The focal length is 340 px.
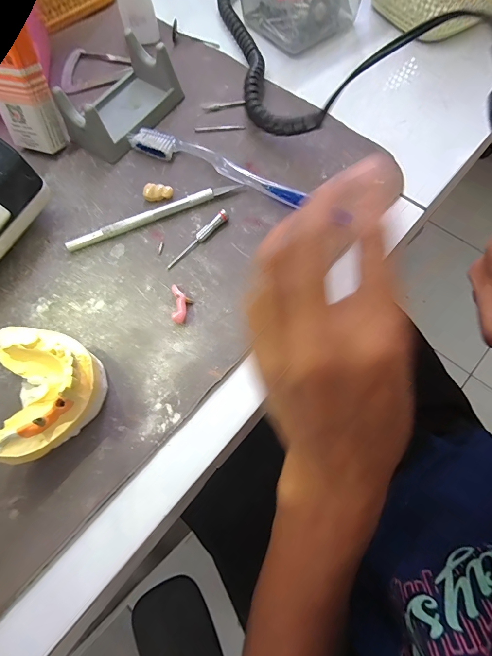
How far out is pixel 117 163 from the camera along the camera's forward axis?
28.2 cm

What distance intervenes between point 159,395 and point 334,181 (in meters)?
0.156

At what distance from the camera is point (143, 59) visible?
289 mm

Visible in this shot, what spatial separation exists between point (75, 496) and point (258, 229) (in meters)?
0.209

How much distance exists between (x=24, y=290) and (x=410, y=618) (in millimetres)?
341

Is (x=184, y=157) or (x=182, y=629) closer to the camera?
(x=184, y=157)

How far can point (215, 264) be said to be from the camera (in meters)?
0.242

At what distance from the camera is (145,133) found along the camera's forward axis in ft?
0.911

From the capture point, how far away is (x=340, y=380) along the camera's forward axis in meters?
0.132

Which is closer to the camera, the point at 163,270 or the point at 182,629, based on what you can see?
the point at 163,270

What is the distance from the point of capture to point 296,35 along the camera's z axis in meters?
0.312

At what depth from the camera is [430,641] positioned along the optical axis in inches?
7.70

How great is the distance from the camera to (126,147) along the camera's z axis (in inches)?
11.05

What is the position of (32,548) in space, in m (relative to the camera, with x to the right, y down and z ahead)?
(-0.117, 0.120, 0.183)

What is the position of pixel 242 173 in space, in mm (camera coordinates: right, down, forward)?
(-3, -120, 261)

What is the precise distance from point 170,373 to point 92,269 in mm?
101

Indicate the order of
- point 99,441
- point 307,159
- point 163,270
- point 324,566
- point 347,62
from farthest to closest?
point 347,62
point 307,159
point 163,270
point 99,441
point 324,566

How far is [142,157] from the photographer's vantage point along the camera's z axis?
0.921 ft

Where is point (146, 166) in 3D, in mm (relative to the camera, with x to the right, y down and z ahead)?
(-83, -133, 278)

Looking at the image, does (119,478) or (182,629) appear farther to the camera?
(182,629)

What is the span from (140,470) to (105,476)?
0.020m

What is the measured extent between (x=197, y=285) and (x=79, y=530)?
16.2cm

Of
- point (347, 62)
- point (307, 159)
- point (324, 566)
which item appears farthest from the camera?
point (347, 62)
